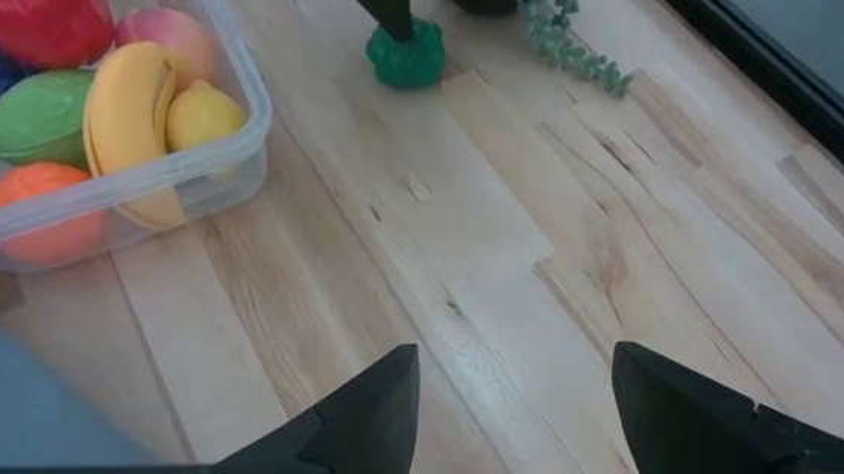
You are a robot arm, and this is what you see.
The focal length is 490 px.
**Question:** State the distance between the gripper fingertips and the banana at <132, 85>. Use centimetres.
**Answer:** Something like 25.2 centimetres.

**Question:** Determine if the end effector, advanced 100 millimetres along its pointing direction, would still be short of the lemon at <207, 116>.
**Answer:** yes

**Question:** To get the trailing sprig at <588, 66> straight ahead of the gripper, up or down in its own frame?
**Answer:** Shift up.

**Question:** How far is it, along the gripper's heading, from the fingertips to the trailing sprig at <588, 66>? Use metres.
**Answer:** The trailing sprig at <588, 66>: 0.293 metres.

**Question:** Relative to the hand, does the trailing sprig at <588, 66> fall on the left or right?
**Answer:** My answer: right.

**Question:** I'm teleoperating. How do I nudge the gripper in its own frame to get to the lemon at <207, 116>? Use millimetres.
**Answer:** Using the gripper's own axes, the move from the fingertips to the lemon at <207, 116> is 153 millimetres to the left, 44 millimetres up and 182 millimetres forward.

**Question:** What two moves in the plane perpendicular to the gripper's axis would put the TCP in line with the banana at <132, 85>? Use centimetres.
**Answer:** Shift 18.0 centimetres to the left and 5.9 centimetres up.

